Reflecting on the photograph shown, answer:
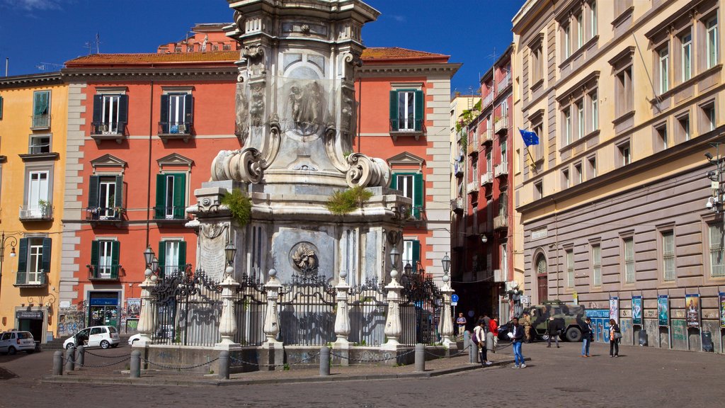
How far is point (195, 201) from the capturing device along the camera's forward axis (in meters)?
48.0

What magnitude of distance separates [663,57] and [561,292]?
14392mm

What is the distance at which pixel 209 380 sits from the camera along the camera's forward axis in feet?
59.6

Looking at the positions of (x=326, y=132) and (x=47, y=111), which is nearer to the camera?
(x=326, y=132)

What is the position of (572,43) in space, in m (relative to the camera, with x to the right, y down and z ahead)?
(10.18, -7.78, 44.84)

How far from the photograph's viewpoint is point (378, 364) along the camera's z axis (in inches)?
819

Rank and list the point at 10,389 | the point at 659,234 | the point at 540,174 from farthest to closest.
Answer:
the point at 540,174
the point at 659,234
the point at 10,389

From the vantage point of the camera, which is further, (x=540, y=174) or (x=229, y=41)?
(x=229, y=41)

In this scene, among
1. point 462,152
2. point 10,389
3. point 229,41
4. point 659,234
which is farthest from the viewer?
point 462,152

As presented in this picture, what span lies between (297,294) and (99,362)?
388 inches

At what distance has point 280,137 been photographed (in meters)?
22.8

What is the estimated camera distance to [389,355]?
2086 cm

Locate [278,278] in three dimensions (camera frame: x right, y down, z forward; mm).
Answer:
(-1945, 1732, 21438)

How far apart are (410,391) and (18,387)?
27.7 ft

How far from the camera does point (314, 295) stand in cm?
2080

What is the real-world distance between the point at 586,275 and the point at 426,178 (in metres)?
10.9

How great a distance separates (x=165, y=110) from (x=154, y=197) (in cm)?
487

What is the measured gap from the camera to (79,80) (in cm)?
5166

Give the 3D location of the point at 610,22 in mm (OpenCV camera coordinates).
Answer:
(10711, -7838, 39906)

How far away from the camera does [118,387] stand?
18.3 metres

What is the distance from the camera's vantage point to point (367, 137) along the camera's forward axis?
50.0 meters

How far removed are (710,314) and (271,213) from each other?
57.2 feet

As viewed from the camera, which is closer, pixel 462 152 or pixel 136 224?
pixel 136 224
